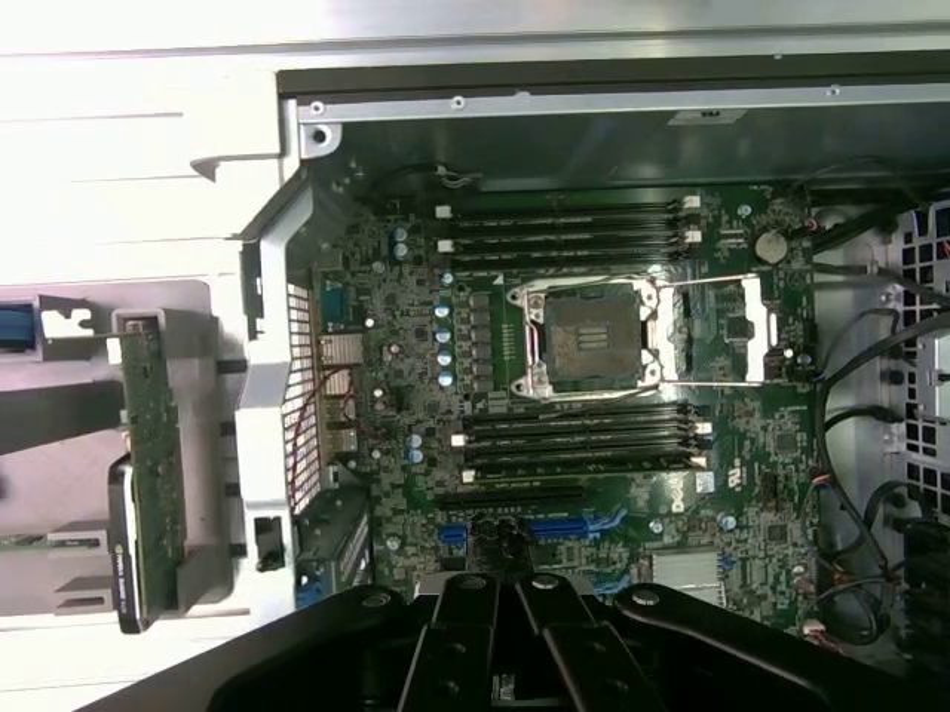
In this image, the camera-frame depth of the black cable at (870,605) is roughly 0.36 meters.
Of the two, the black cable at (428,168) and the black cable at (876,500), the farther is the black cable at (876,500).
